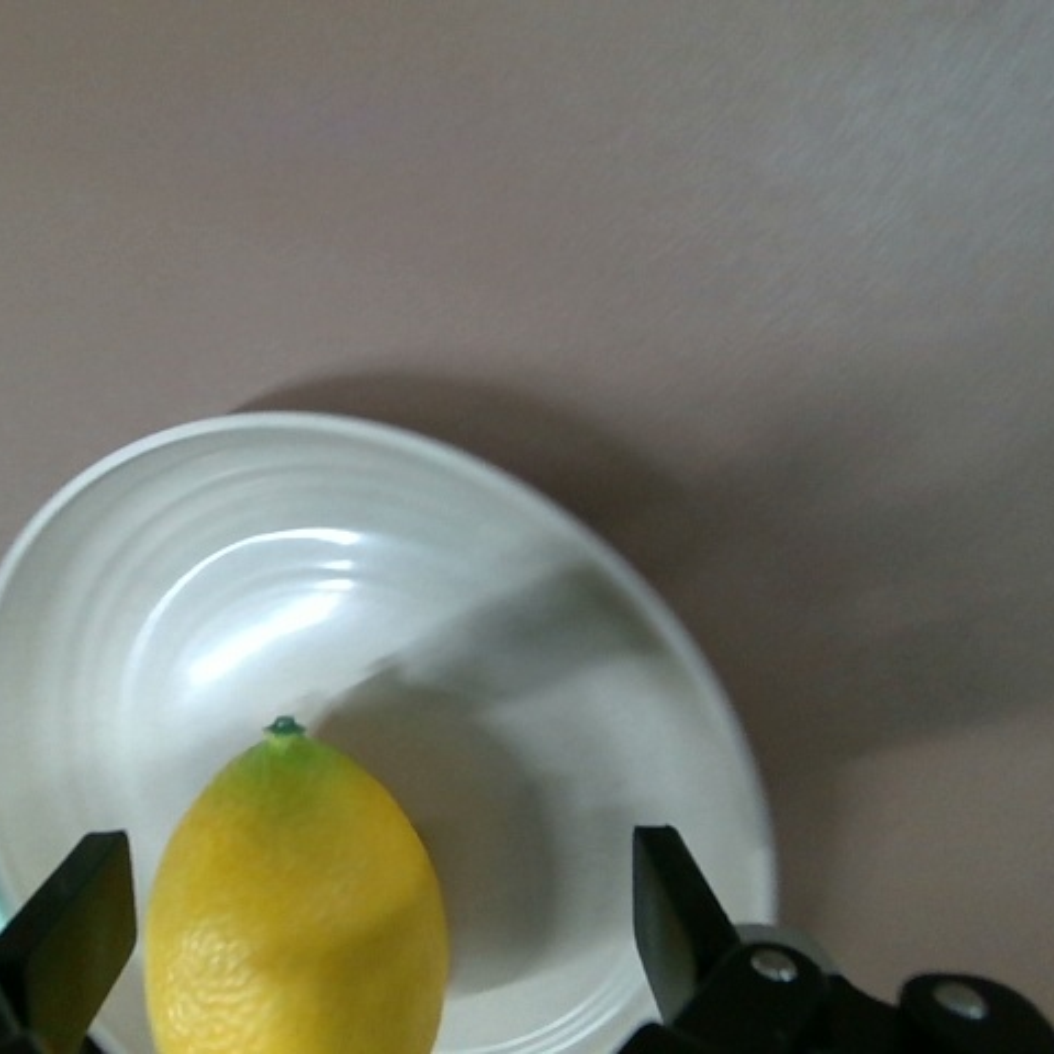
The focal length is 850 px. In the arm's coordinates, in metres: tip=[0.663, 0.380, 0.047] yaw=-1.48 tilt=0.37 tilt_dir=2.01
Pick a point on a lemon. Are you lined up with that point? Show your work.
Lemon: pixel (293, 923)
Spot straight below the gripper: (386, 839)
Error right in the picture ~ -0.010 m
Error up in the picture ~ -0.005 m
Picture right, in the arm's axes = (cos(yaw), sin(yaw)) = (cos(-1.48), sin(-1.48)) = (0.091, -0.996)
Picture up, in the arm's axes = (-sin(yaw), cos(yaw)) = (0.996, 0.091)
Move = error right * picture right + error up * picture up = -0.010 * (0.091, -0.996) + (-0.005) * (0.996, 0.091) = (-0.006, 0.010) m
Goal = tip + move = (0.663, 0.380) + (-0.006, 0.010) = (0.657, 0.390) m
Distance to move = sqrt((-0.006)**2 + 0.010**2) = 0.012 m
Lined up (within 0.02 m)? 0.012 < 0.02, so yes
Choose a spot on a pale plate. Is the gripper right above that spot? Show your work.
Pale plate: pixel (337, 572)
Spot straight below the gripper: (386, 839)
Error right in the picture ~ -0.025 m
Error up in the picture ~ 0.042 m
Picture right, in the arm's axes = (cos(yaw), sin(yaw)) = (cos(-1.48), sin(-1.48)) = (0.091, -0.996)
Picture up, in the arm's axes = (-sin(yaw), cos(yaw)) = (0.996, 0.091)
Move = error right * picture right + error up * picture up = -0.025 * (0.091, -0.996) + 0.042 * (0.996, 0.091) = (0.040, 0.029) m
Goal = tip + move = (0.663, 0.380) + (0.040, 0.029) = (0.703, 0.409) m
Distance to move = sqrt(0.040**2 + 0.029**2) = 0.049 m
Lined up (within 0.02 m)? 0.049 >= 0.02, so no
